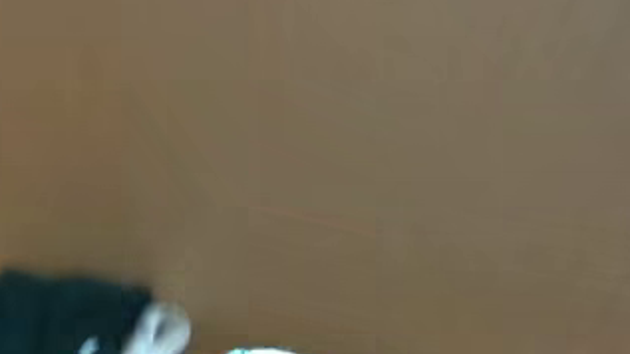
Prompt: how about the cardboard wall at (410, 62), is it farther than 100 centimetres from the camera
Yes or no?
Response: No.

Prompt: how about point (326, 90), is it farther than 95 centimetres from the camera
Yes or no?
Response: No.

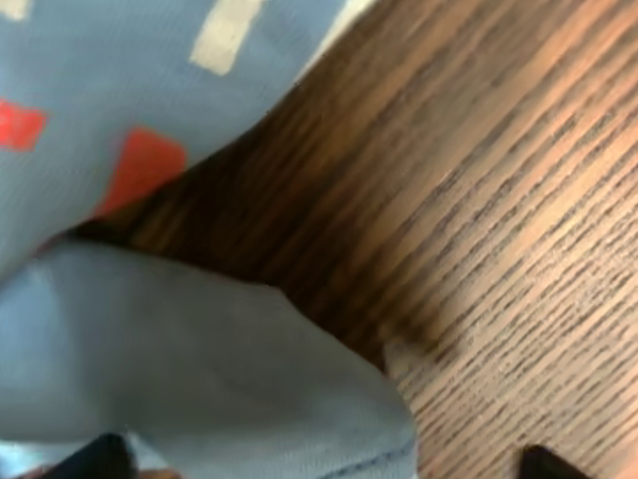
Prompt: how about the shirt at (288, 430), is it farther than 16 centimetres from the camera
Yes or no?
Response: No.

Prompt: how about point (501, 391), is it farther than 20 centimetres from the camera
Yes or no?
Response: No.

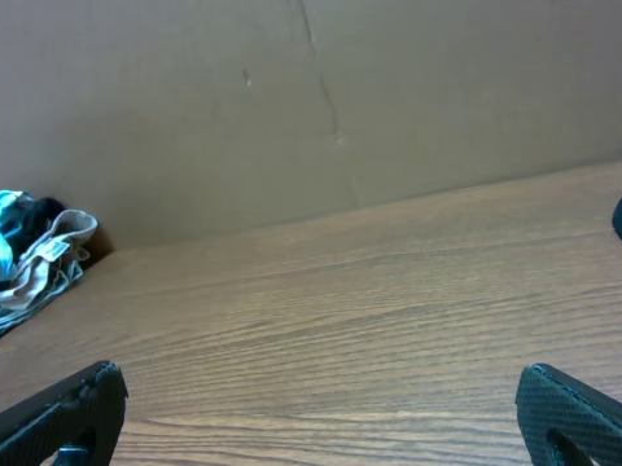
Prompt: how about point (298, 266), is it farther than 100 centimetres from the camera
Yes or no?
Response: No.

Prompt: how about point (609, 30), is it farther than 30 centimetres from the camera
Yes or no?
Response: Yes.

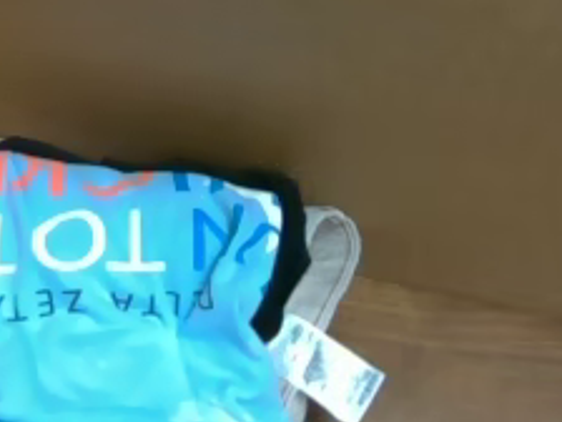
Prompt: how about the light blue short-sleeved cotton T-shirt at (71, 383), is it farther than 90 centimetres from the camera
Yes or no?
Response: No.

Prompt: how about point (212, 79), is it farther than 30 centimetres from the camera
Yes or no?
Response: Yes.

